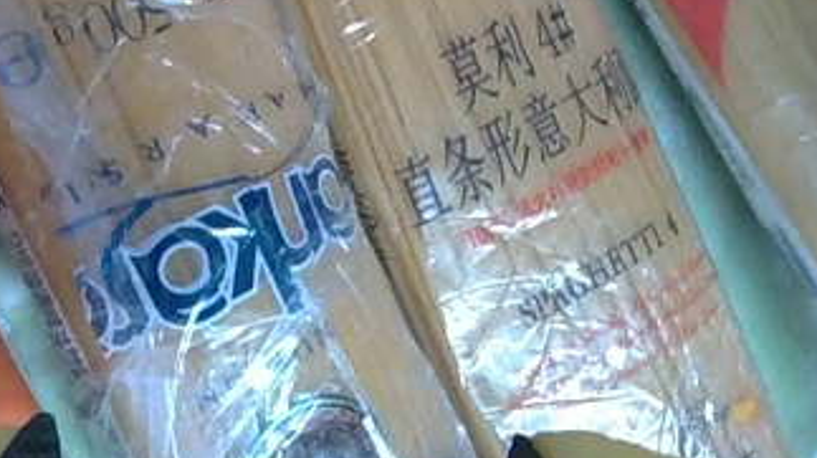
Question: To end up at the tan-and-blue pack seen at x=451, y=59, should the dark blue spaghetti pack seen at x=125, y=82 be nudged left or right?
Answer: right

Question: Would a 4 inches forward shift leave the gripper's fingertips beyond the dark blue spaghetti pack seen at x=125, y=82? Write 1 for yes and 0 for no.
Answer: 1

